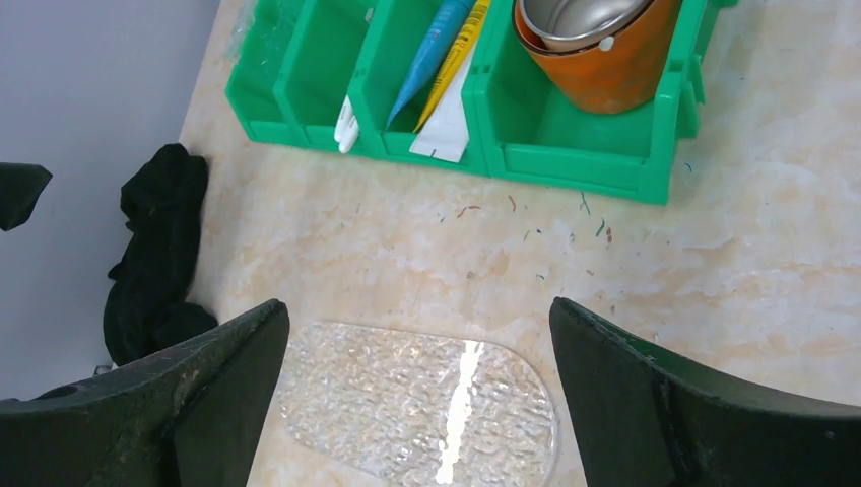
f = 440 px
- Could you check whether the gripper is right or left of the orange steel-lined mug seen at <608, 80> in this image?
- Left
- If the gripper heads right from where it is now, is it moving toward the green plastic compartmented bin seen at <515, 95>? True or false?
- True
